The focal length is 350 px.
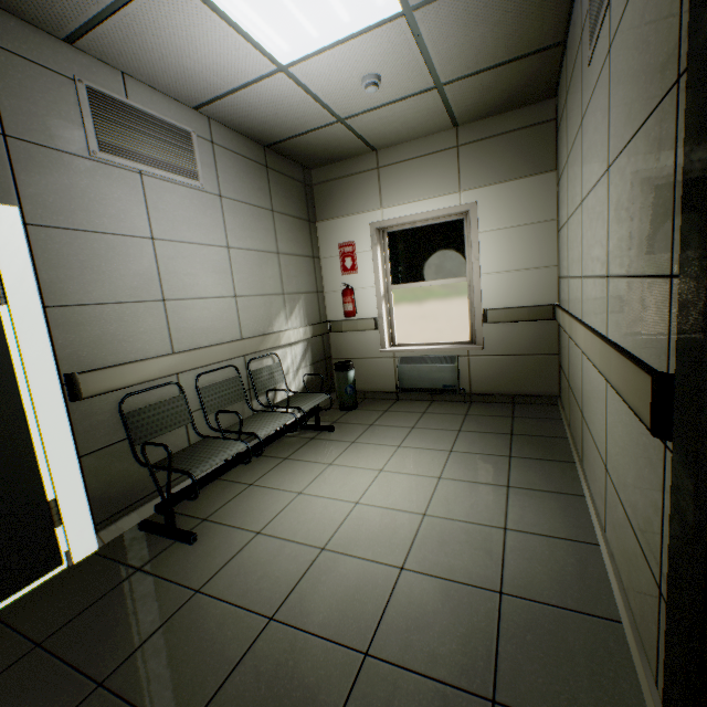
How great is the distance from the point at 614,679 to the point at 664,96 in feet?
6.37

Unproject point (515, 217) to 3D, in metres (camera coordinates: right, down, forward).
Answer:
(1.83, -1.55, 4.01)

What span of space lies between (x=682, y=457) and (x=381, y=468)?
2.39 metres

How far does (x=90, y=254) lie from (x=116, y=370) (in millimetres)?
805

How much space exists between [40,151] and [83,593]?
8.60ft

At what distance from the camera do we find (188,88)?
9.44 feet

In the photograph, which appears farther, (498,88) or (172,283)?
(498,88)

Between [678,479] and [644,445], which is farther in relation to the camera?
[644,445]

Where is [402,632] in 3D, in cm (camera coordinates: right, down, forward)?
(22, 124, 157)

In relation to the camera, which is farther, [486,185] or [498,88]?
[486,185]

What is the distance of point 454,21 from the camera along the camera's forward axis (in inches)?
96.3

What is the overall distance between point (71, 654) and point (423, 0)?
4.07 m

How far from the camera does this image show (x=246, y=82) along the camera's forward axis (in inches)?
113

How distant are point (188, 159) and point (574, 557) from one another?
159 inches

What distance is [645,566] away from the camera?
1.25 m

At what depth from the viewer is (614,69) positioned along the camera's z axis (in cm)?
146

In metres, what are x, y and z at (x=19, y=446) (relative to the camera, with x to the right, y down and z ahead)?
(-1.91, 0.53, 2.03)

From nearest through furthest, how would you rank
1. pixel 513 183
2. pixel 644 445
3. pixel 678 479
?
pixel 678 479, pixel 644 445, pixel 513 183

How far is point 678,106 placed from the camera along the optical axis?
0.89m

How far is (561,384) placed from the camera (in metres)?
3.91

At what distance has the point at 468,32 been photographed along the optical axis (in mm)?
2566

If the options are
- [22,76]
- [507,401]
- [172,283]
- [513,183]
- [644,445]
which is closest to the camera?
[644,445]

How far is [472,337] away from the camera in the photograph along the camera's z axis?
15.1 ft
